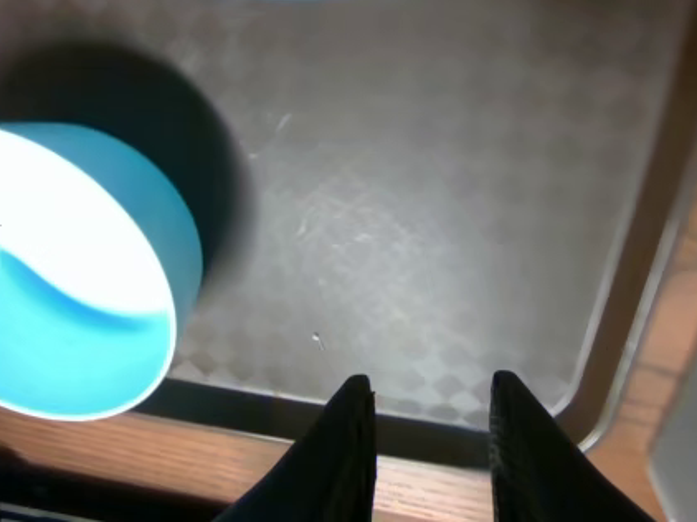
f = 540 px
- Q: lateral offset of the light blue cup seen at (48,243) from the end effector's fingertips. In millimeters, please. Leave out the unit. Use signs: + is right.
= -163
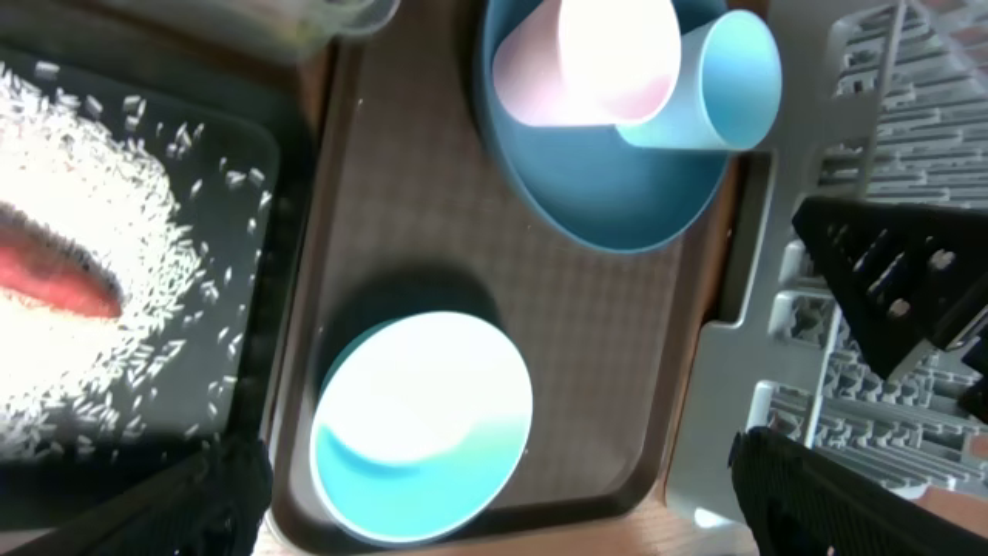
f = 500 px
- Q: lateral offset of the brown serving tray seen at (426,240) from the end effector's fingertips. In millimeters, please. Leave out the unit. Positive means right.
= -40
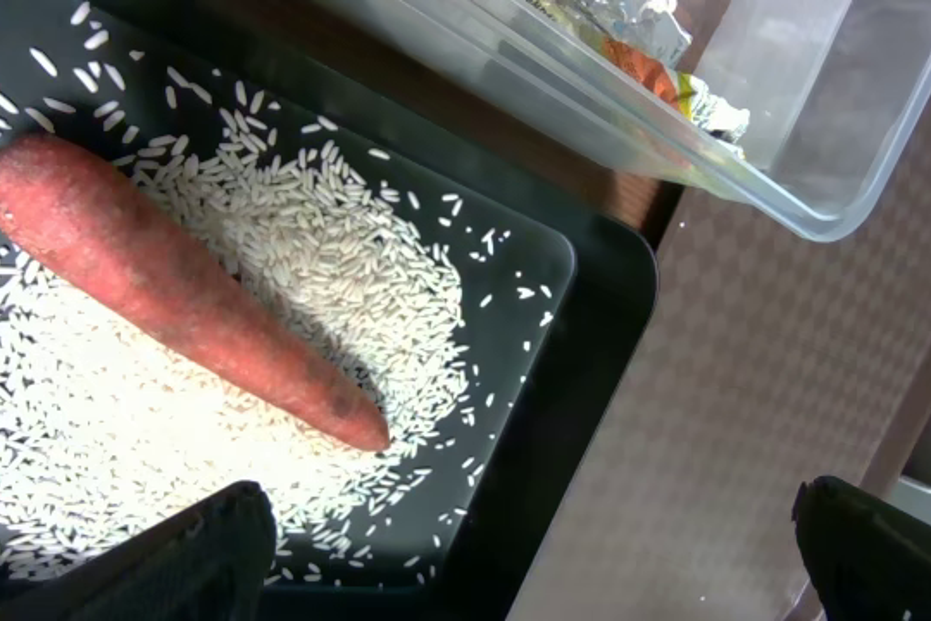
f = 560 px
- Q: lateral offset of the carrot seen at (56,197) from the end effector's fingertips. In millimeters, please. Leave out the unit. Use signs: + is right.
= -106
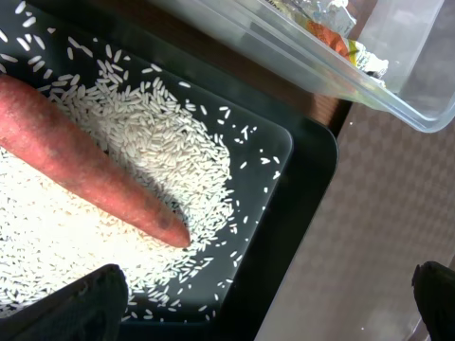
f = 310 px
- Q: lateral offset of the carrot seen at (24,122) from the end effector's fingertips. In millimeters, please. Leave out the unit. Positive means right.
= -102
